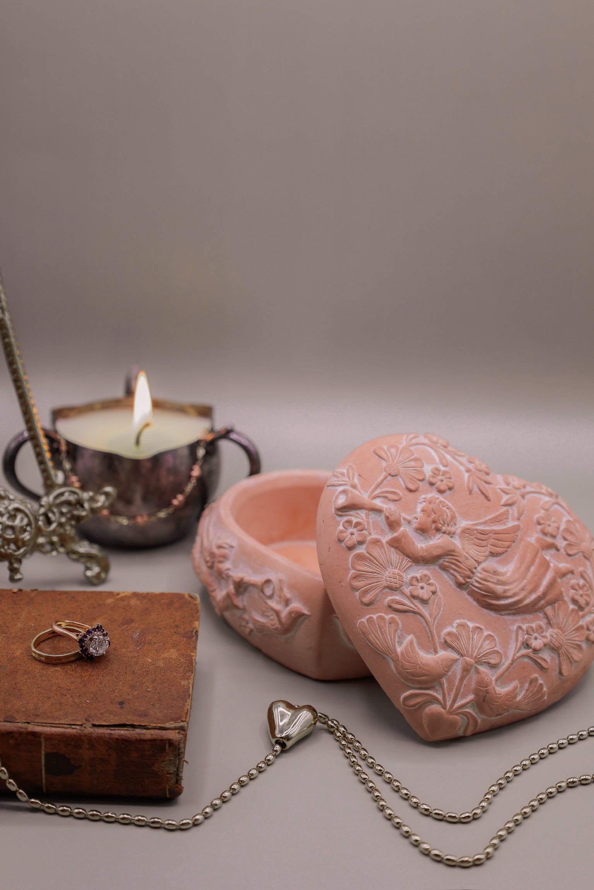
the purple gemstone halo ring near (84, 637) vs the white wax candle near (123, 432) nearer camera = the purple gemstone halo ring
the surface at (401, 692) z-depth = 41.9 cm
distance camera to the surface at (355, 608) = 42.2 cm
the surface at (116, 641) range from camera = 43.3 cm
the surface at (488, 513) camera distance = 45.5 cm
